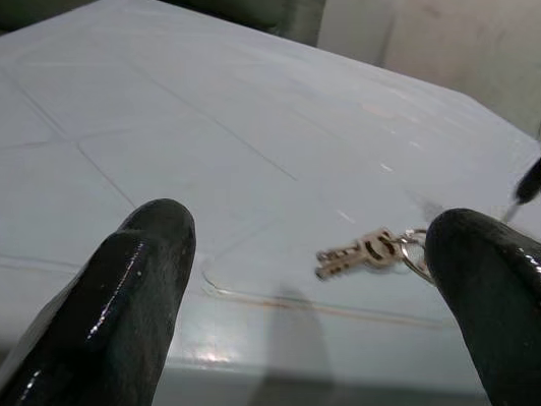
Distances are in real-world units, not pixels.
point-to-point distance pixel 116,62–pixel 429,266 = 35cm
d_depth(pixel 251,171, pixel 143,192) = 5cm
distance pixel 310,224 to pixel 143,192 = 9cm
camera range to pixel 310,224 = 23cm
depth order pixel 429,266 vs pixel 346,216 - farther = pixel 346,216
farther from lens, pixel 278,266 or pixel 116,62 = pixel 116,62
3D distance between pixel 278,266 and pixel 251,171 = 8cm
